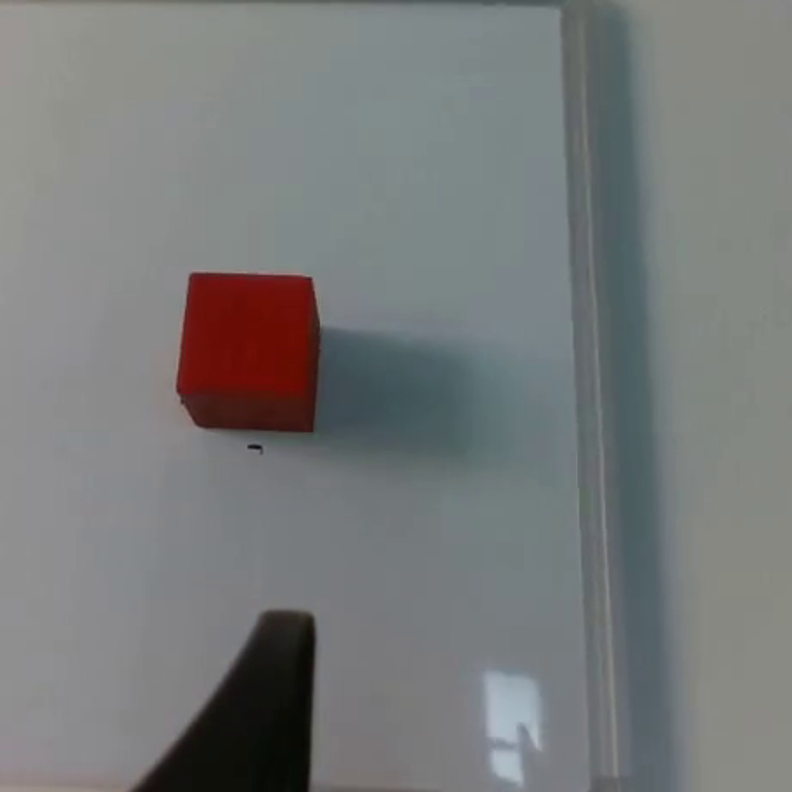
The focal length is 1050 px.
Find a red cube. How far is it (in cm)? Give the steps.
Location: (248, 367)
Opposite edges: (245, 427), (251, 275)
Span in pixels = √((251 − 245)² + (427 − 275)²) = 152 px
True span ≈ 6.2 cm
Distance = focal length × true span ÷ span in pixels = 1050 × 6.2 ÷ 152 = 42.8 cm
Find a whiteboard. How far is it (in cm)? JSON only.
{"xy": [44, 559], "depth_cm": 42.6}
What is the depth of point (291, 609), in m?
0.41
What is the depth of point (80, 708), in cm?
40.6
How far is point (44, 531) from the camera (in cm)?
43.0
